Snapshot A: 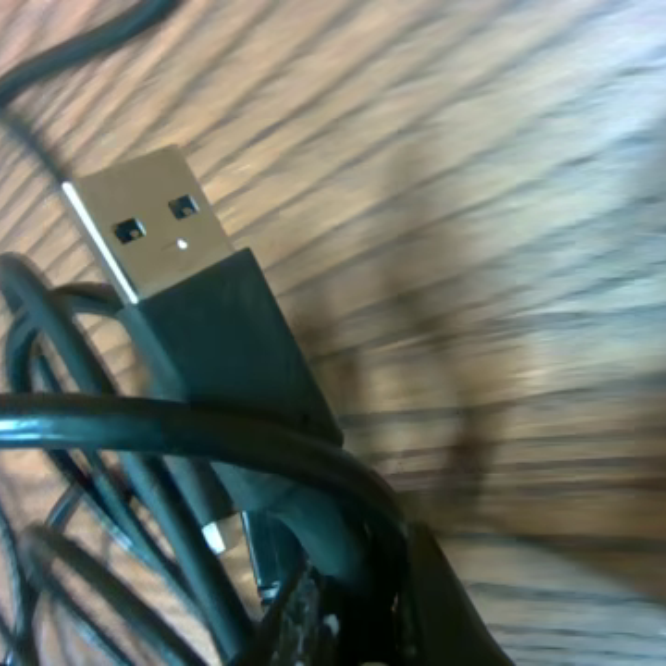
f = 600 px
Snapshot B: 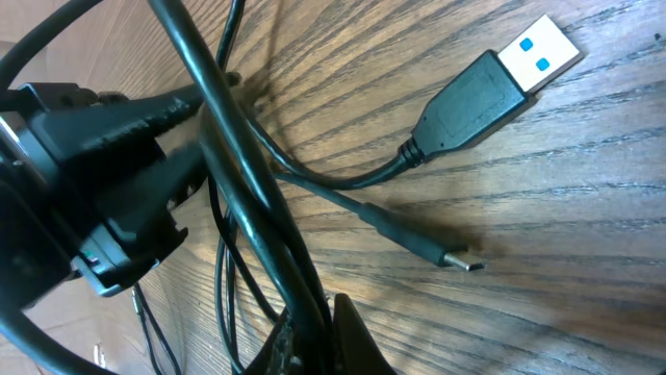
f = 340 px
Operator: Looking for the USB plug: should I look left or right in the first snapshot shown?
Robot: left
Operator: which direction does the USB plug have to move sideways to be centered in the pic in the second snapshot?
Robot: left
